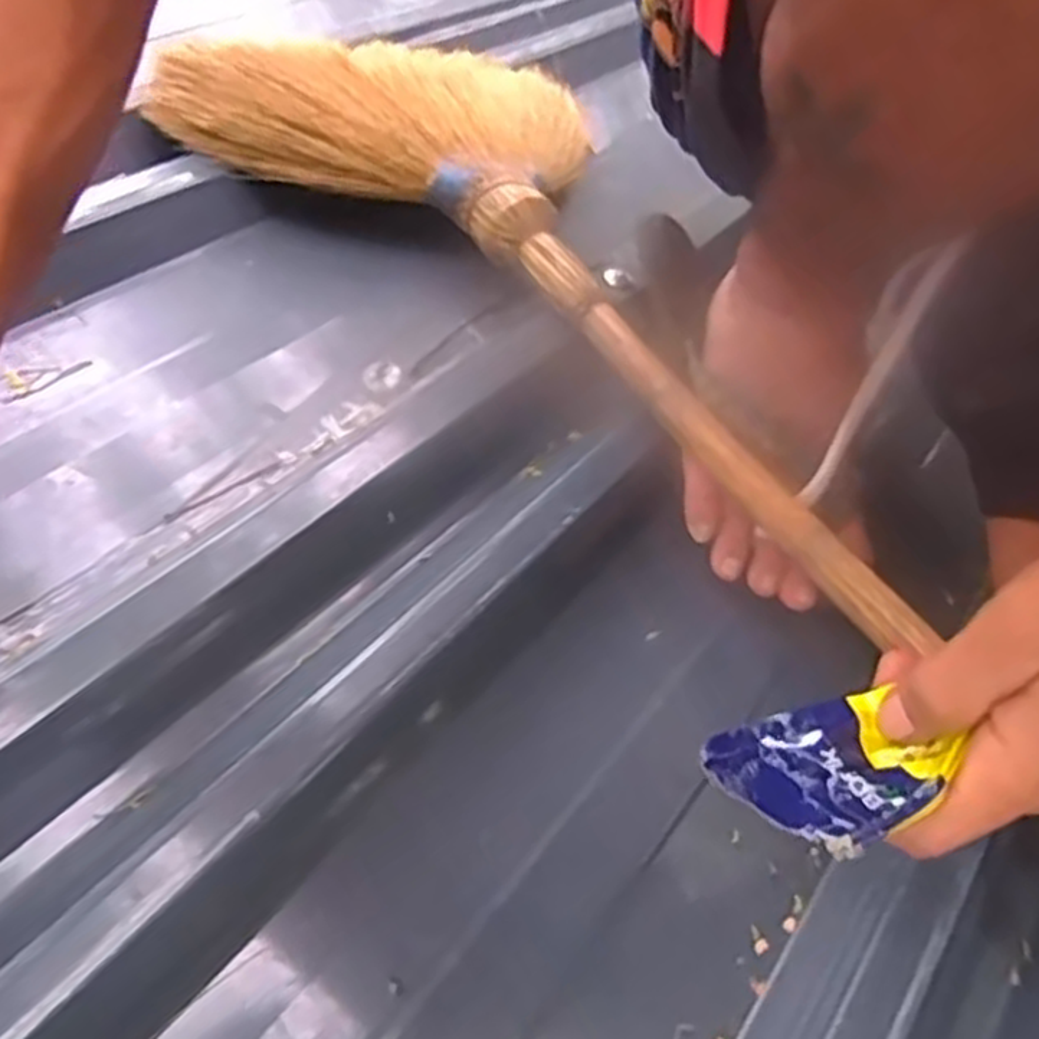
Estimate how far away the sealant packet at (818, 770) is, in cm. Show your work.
Edges: (749, 806), (966, 734)
Physical size ~ 7.3 cm
Apparent size = sqrt((966 - 749)**2 + (806 - 734)**2) = 229 px
Focal length ~ 960 px
Depth = focal length * physical size / apparent size = 960 * 7.3 / 229 = 30.6 cm
